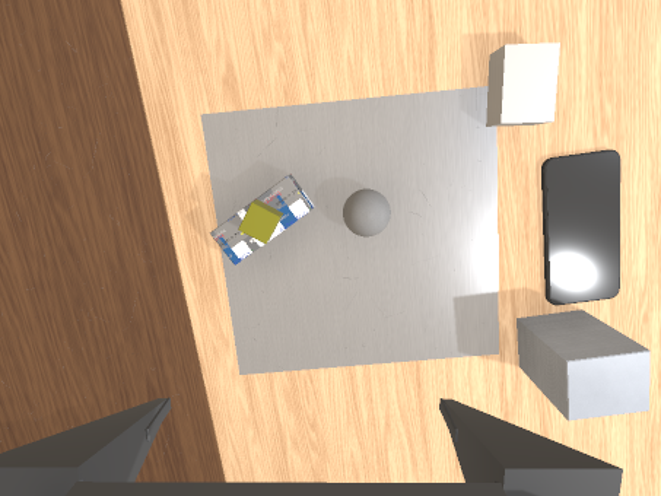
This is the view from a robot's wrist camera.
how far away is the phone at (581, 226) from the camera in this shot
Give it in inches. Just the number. 15.0
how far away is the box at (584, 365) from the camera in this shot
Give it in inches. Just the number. 12.7
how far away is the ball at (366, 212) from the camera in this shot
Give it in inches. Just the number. 13.5
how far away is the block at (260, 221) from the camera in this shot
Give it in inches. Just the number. 12.9
